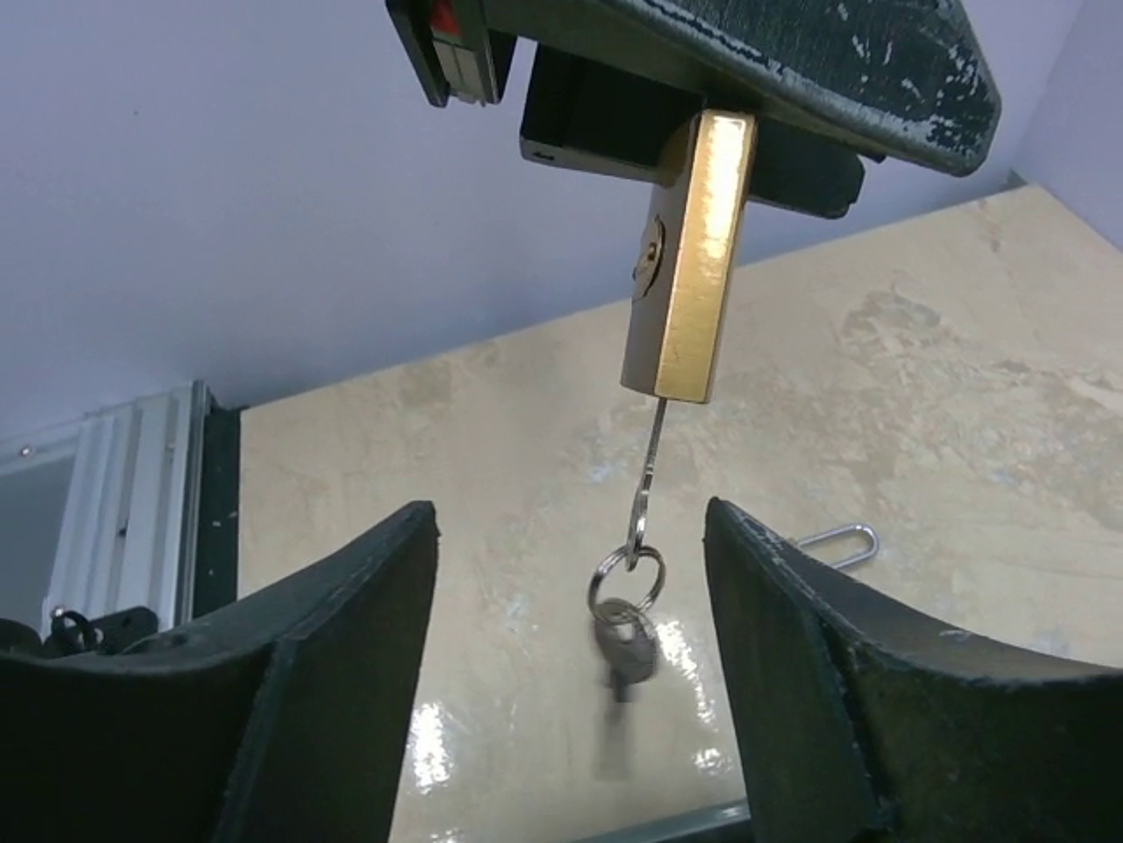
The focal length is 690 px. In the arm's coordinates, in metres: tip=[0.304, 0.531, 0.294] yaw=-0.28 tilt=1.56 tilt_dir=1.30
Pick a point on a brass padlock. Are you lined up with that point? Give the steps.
Brass padlock: pixel (690, 264)
Going straight down, the gripper lands at: (628, 791)
Offset right in the image ≈ 0.025 m
Offset up in the image ≈ 0.007 m
Image right, in the arm's axes = (cos(yaw), sin(yaw)) = (cos(-0.28), sin(-0.28)) = (0.961, -0.276)
Image up, in the arm's axes = (-sin(yaw), cos(yaw)) = (0.276, 0.961)
Move = offset right × image right + offset up × image up = 0.025 × (0.961, -0.276) + 0.007 × (0.276, 0.961) = (0.026, 0.000) m
Goal = tip + move = (0.304, 0.531) + (0.026, 0.000) = (0.330, 0.531) m
Length of the move = √(0.026² + 0.000²) = 0.026 m
Lined up (within 0.02 m)? 0.026 ≥ 0.02, so no
